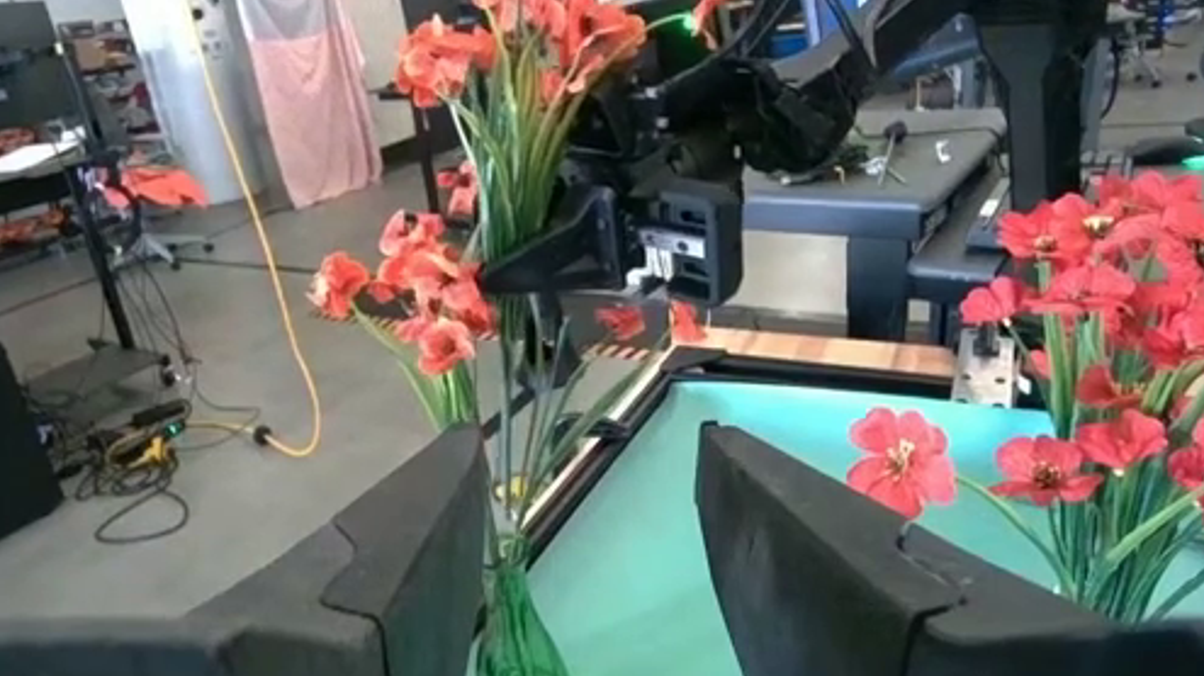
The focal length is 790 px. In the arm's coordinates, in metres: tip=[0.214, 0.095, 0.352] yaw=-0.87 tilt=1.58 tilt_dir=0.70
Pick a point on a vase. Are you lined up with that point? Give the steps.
Vase: at (524, 674)
Where the gripper would land if lowered straight down: below the picture
Offset right in the picture ~ -0.049 m
Offset up in the picture ~ 0.288 m
Picture right, in the arm's axes = (cos(yaw), sin(yaw)) = (cos(-0.87), sin(-0.87)) = (0.645, -0.764)
Picture up, in the arm's axes = (-sin(yaw), cos(yaw)) = (0.764, 0.645)
Move = offset right * picture right + offset up * picture up = -0.049 * (0.645, -0.764) + 0.288 * (0.764, 0.645) = (0.188, 0.223) m
New position = tip + move = (0.214, 0.095) + (0.188, 0.223) = (0.402, 0.318) m
Distance to move = sqrt(0.188**2 + 0.223**2) = 0.292 m
Lined up (within 0.02 m)? 0.292 >= 0.02, so no
